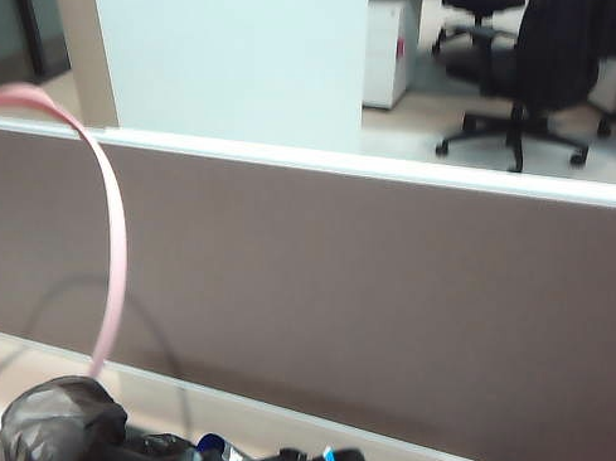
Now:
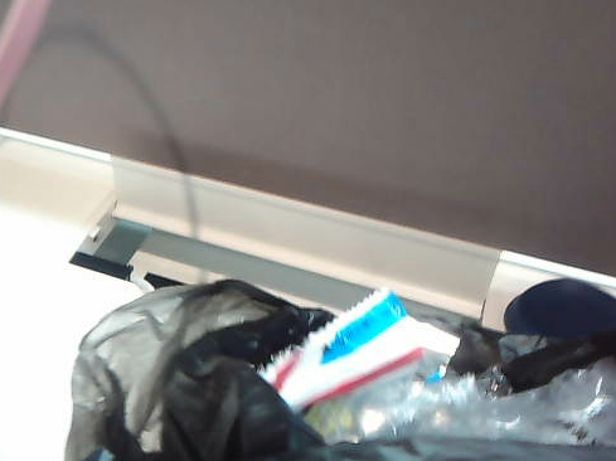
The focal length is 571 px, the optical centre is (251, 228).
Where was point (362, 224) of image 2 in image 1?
[331, 432]
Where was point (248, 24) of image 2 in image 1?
[232, 283]
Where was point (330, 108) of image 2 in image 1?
[298, 342]
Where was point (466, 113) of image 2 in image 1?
[402, 353]
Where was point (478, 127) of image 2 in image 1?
[412, 363]
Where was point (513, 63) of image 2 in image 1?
[429, 322]
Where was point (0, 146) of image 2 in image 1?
[22, 355]
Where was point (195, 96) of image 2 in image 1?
[191, 327]
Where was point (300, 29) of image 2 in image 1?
[271, 289]
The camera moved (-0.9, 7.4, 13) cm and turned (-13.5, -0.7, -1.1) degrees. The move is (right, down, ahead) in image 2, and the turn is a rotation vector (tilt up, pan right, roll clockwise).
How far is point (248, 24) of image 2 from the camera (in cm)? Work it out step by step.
Match in image 1: (232, 283)
Lens distortion: small
Corrected for the turn = (232, 283) rotated by (13.5, 0.7, 1.1) degrees = (239, 147)
Disparity in y = 147 - 24 = 123 px
Pixels from centre = 147 - 228 = -81 px
Depth = (focal length * move down - pixels from centre * move ahead) / disparity = (571 * 7.4 - (-81) * 13) / 123 = (4225.4 - (-1053)) / 123 = 5278.4 / 123 = 42.9 cm
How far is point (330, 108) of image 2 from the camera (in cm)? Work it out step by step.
Match in image 1: (298, 342)
Lens distortion: small
Corrected for the turn = (298, 342) rotated by (13.5, 0.7, 1.1) degrees = (303, 207)
Disparity in y = 207 - 108 = 99 px
Pixels from centre = 207 - 228 = -21 px
Depth = (focal length * move down - pixels from centre * move ahead) / disparity = (571 * 7.4 - (-21) * 13) / 99 = (4225.4 - (-273)) / 99 = 4498.4 / 99 = 45.4 cm
